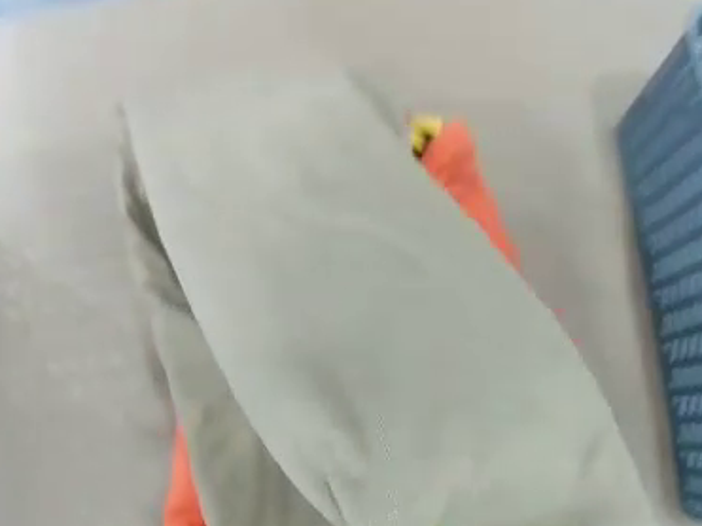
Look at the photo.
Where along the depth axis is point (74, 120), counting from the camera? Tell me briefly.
The depth is 0.423m.
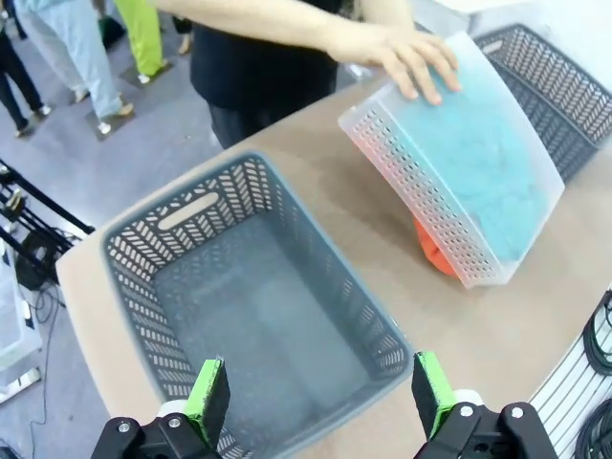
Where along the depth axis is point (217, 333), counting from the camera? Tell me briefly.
The depth is 0.425m.
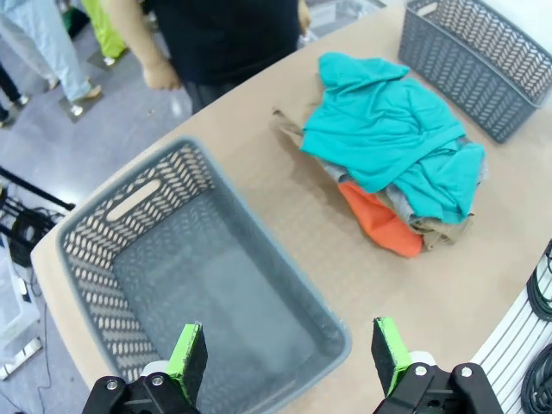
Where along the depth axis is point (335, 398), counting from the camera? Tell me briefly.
The depth is 0.360m.
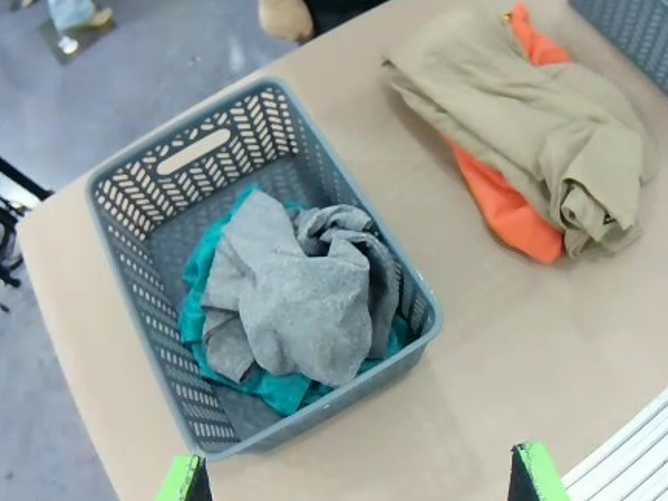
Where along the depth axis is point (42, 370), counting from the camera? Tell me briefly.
The depth is 1.497m.
